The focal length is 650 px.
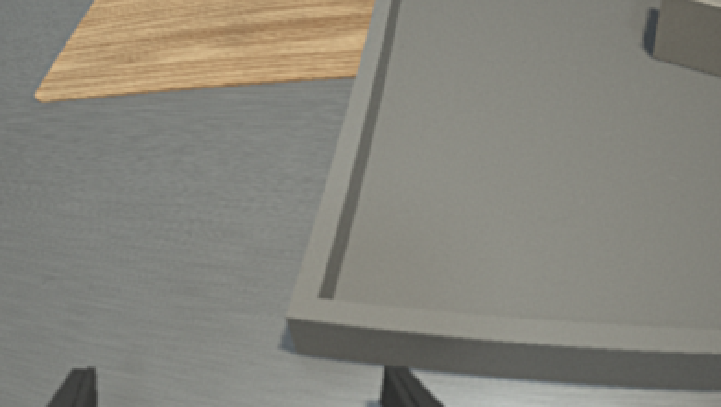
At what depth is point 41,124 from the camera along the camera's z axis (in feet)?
0.826

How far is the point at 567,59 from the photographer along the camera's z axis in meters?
0.235

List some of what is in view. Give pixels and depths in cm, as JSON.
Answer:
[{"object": "cube", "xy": [697, 15], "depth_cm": 20.8}, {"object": "tray", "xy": [646, 159], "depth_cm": 19.8}]

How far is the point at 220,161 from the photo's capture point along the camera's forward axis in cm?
22.4

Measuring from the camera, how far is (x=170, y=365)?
0.170 m

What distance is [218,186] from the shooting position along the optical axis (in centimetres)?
21.5

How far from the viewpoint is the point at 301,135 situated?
229mm

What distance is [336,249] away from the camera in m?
0.174
